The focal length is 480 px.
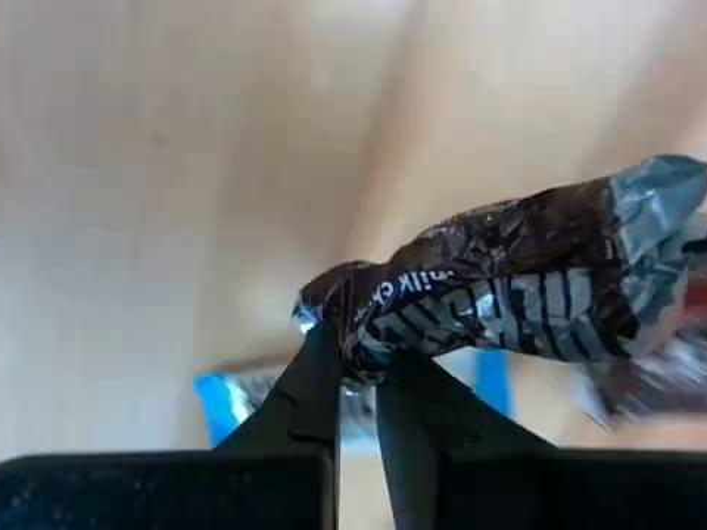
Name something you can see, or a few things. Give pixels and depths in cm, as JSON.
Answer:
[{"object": "dark brown candy bar", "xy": [510, 295], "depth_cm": 7.5}]

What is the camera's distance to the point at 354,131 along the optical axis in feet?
0.356

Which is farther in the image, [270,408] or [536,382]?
[536,382]

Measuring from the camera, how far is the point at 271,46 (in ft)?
0.317

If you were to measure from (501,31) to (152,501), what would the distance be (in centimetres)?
10.8

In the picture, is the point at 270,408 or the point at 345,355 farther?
the point at 345,355

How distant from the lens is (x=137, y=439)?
0.463 ft

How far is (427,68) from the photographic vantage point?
0.345ft

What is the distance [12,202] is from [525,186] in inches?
4.80

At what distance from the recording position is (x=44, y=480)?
0.033 meters

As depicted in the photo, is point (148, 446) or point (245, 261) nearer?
point (245, 261)

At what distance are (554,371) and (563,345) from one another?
9.5cm

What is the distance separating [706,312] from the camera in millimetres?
145

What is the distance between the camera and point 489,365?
0.433 feet

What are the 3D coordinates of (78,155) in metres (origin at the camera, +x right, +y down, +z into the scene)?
(-0.060, -0.024, 0.099)

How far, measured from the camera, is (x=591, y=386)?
14.1 cm

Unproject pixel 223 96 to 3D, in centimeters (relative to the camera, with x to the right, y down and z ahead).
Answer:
(-2.8, -3.6, 9.9)

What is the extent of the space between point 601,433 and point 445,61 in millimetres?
149
